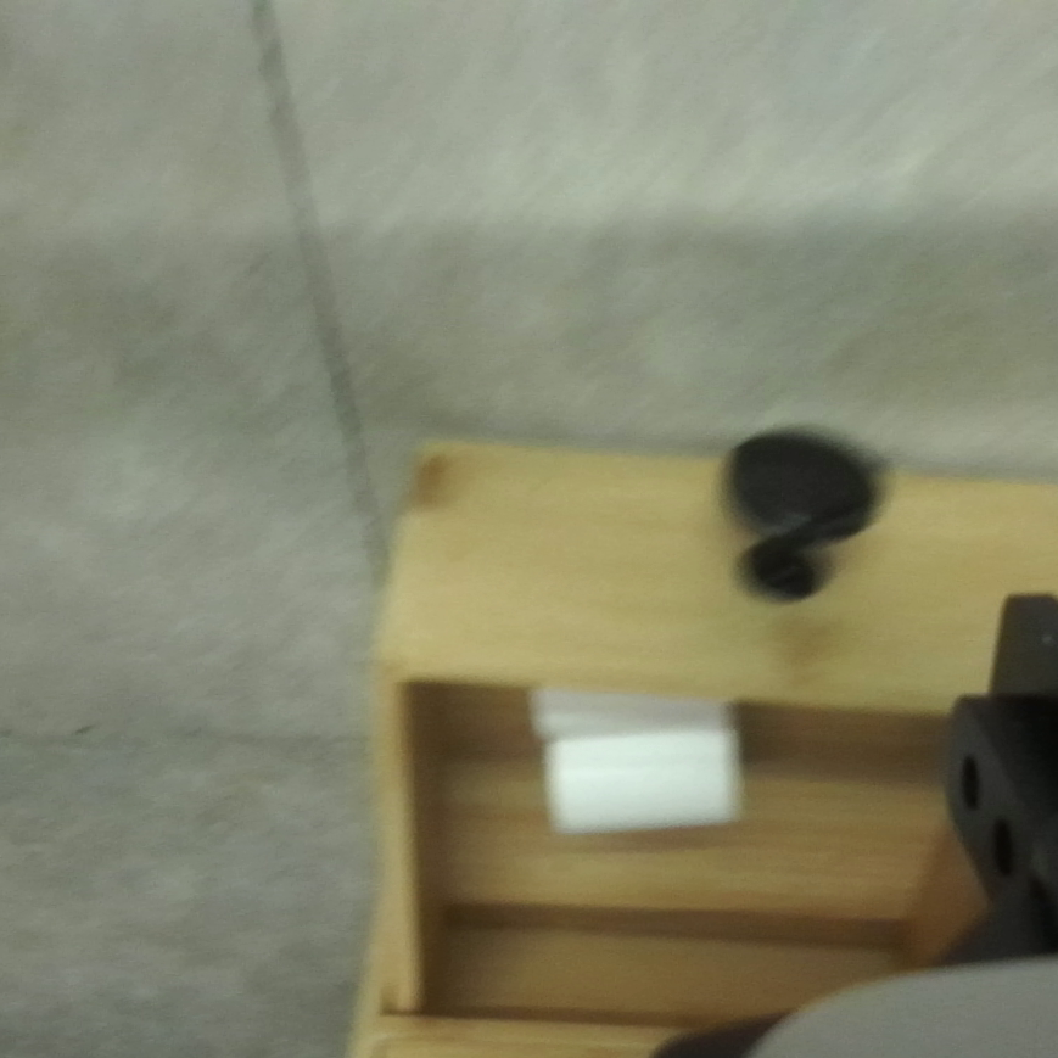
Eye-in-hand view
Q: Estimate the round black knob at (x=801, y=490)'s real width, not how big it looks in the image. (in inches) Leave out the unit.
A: 1
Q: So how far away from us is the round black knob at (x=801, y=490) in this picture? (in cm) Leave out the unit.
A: 25
